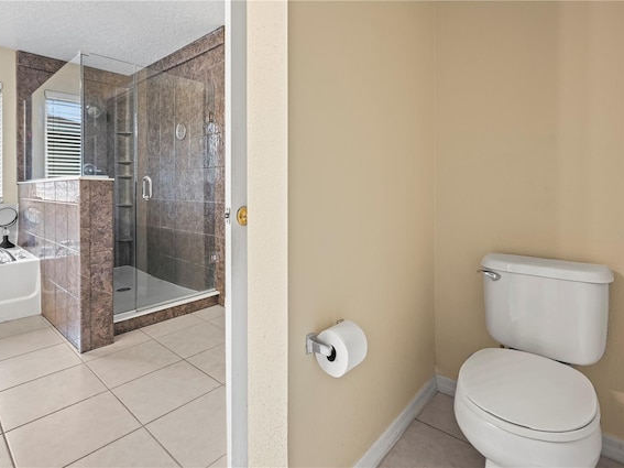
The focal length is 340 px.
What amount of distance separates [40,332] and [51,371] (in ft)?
2.42

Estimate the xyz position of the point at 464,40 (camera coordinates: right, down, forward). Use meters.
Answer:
(0.72, -0.91, 1.62)

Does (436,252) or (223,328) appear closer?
(436,252)

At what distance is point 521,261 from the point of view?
141 centimetres

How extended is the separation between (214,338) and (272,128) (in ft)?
6.39

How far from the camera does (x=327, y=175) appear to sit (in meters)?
1.03

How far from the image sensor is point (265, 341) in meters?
0.96

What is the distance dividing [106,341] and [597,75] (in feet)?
9.76

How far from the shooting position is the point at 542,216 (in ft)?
4.83

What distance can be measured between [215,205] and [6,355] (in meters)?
1.78

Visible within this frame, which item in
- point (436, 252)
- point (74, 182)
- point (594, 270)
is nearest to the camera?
point (594, 270)

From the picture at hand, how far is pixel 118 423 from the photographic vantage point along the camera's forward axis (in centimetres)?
157

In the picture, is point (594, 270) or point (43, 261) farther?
point (43, 261)

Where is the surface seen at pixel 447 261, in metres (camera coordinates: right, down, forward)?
(0.69, 0.14, 1.75)

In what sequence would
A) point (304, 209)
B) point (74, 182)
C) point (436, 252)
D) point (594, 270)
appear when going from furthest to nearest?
point (74, 182)
point (436, 252)
point (594, 270)
point (304, 209)

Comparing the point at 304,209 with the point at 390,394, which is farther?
the point at 390,394

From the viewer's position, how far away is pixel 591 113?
1.35 metres

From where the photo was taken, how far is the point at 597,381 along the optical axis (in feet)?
4.60

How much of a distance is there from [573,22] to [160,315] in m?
3.01

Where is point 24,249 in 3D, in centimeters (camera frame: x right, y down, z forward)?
(-271, 14, 323)

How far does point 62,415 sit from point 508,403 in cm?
188

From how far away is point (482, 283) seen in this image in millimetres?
1651

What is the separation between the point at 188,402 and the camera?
5.67 ft
